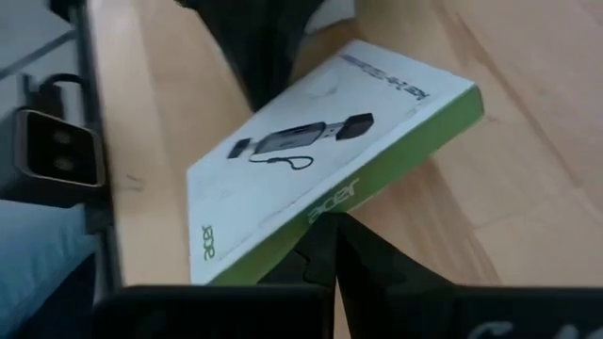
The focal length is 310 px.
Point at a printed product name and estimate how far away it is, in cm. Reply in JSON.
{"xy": [346, 192], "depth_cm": 9.5}
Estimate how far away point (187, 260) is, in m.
0.17
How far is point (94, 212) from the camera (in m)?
0.19
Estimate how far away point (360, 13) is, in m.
0.19
